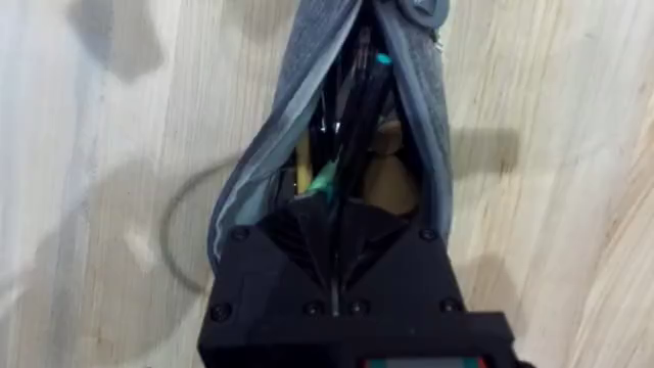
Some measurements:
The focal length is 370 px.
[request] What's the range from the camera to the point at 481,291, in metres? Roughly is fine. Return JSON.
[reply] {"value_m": 0.27}
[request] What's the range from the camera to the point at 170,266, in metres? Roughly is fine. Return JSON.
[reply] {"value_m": 0.28}
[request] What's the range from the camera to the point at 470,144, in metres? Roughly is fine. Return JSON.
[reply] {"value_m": 0.26}
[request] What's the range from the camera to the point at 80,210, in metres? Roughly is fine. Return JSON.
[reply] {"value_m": 0.28}
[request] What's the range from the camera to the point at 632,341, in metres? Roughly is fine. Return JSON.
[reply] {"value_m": 0.27}
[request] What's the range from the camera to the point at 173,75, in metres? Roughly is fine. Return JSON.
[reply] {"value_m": 0.26}
